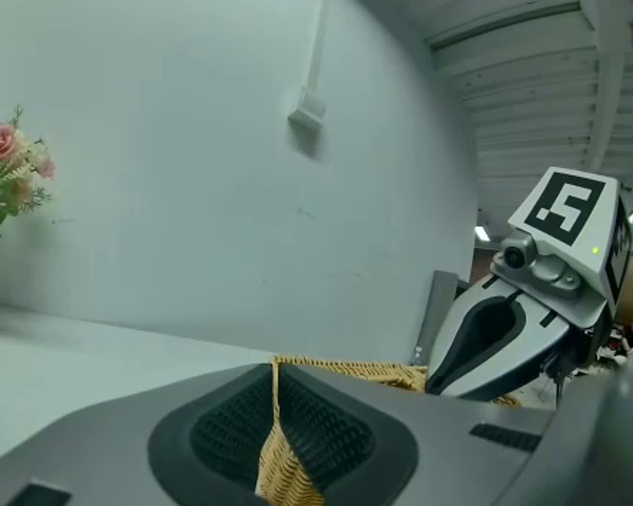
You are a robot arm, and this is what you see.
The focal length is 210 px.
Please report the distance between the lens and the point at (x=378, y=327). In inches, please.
34.5 inches
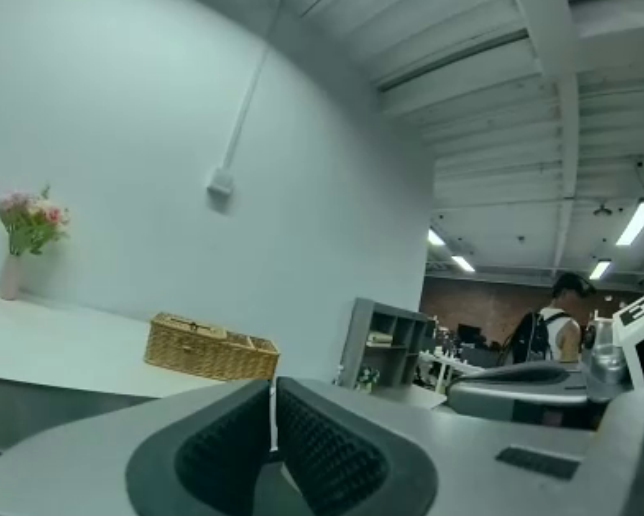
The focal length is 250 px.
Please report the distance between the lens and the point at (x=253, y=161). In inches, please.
42.7 inches
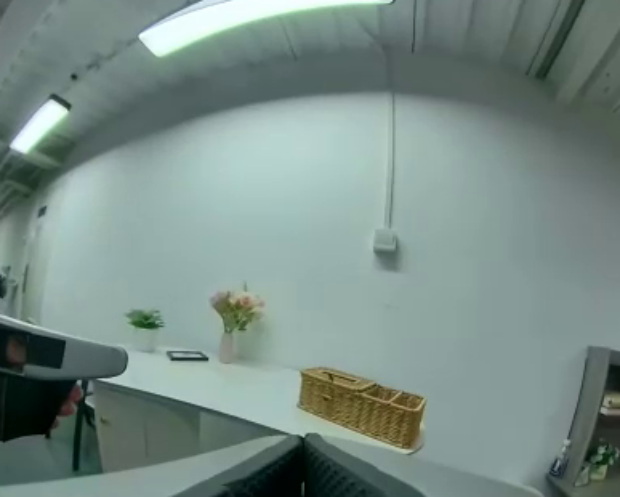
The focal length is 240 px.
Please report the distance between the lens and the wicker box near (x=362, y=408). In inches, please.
18.2 inches
